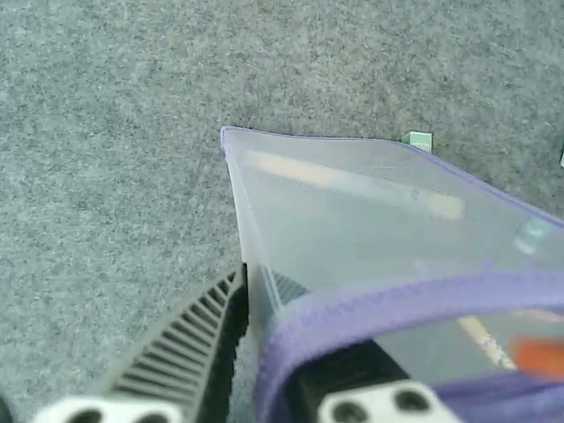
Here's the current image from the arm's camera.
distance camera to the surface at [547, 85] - 12 inches
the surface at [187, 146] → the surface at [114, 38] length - 4 inches
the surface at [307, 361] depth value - 3 inches
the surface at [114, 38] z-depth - 11 inches
